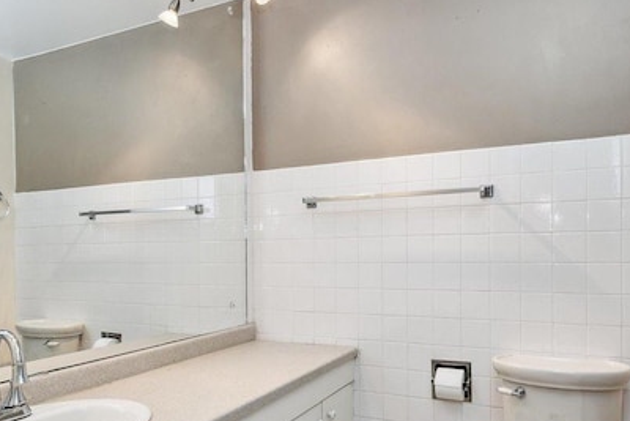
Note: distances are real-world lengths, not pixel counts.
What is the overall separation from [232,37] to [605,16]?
1613 millimetres

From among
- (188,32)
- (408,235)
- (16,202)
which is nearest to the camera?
(16,202)

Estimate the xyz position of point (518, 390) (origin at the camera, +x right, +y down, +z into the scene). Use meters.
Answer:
(0.70, 0.61, 1.42)

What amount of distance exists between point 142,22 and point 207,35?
30 centimetres

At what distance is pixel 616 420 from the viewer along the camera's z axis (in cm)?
129

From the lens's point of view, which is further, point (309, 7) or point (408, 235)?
point (309, 7)

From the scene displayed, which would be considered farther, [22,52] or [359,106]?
[359,106]

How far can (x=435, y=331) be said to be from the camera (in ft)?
5.70

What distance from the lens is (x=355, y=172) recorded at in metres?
1.97

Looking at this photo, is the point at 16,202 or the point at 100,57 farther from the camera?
the point at 100,57

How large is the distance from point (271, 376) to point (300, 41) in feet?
4.95

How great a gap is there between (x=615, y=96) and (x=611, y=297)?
2.32 ft

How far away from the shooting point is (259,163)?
88.4 inches

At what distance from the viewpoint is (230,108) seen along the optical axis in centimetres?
226

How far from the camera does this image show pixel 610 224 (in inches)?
57.8

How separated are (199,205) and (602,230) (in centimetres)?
165

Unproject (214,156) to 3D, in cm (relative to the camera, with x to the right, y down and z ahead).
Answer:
(-45, -24, 219)

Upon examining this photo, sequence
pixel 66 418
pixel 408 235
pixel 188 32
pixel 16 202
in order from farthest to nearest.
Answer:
pixel 188 32
pixel 408 235
pixel 16 202
pixel 66 418

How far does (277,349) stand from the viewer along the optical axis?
1918 millimetres

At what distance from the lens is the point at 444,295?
1.73 m

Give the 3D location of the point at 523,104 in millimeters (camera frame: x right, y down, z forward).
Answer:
(799, -399, 1671)

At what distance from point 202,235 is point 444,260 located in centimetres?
108

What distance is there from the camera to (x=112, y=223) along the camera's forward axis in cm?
187
